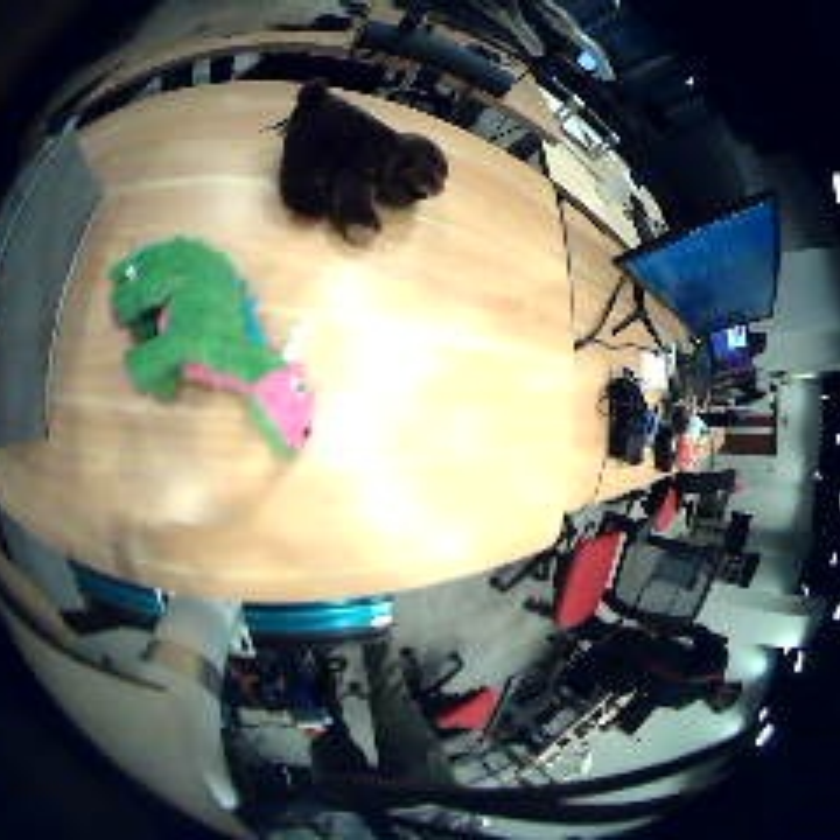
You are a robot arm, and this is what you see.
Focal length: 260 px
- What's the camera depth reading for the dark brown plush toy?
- 21 centimeters.
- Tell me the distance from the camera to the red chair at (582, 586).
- 86 centimeters.
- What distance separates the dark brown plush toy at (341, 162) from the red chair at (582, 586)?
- 154 centimeters.
